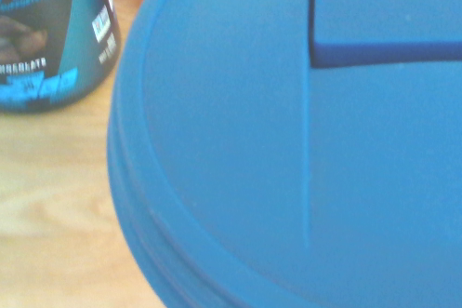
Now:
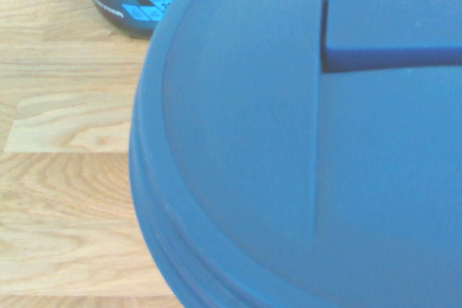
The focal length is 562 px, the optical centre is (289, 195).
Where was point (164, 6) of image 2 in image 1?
[22, 83]
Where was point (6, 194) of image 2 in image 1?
out of view
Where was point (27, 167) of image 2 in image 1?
out of view
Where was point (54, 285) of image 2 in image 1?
out of view
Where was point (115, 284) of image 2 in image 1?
out of view
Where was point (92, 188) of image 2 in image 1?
out of view
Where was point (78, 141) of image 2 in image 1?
out of view
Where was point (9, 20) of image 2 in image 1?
out of view
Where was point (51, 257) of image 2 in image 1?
out of view
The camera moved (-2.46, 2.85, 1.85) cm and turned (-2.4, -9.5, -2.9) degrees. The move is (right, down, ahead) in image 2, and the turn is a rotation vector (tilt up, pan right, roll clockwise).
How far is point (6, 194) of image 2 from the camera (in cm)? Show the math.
Same point in image 1: out of view, so can't triangulate
Depth by eye: about 36.9 cm
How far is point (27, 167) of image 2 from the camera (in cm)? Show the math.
Same point in image 1: out of view, so can't triangulate
Depth by eye: about 37.9 cm
